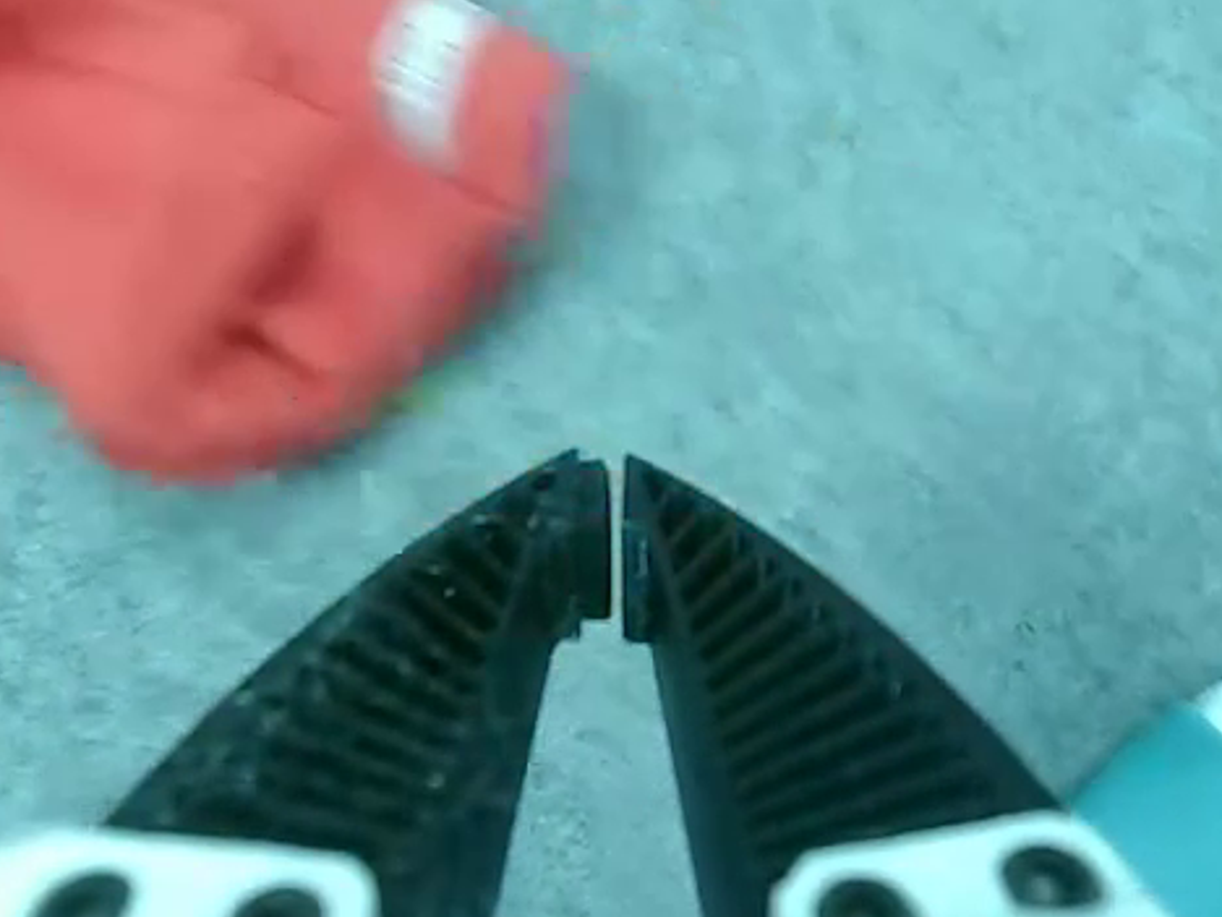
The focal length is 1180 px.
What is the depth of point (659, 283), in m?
0.27
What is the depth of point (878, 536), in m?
0.28
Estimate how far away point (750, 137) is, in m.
0.27
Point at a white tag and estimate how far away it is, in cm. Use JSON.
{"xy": [429, 32], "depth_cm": 23.9}
